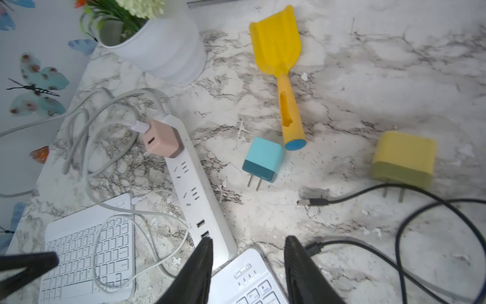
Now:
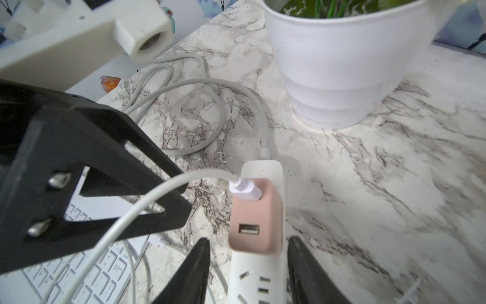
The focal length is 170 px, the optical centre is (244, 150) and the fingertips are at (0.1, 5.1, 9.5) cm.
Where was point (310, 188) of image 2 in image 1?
[195, 117]
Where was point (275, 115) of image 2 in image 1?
[166, 93]
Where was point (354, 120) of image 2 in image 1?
[199, 69]
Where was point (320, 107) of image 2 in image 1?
[175, 72]
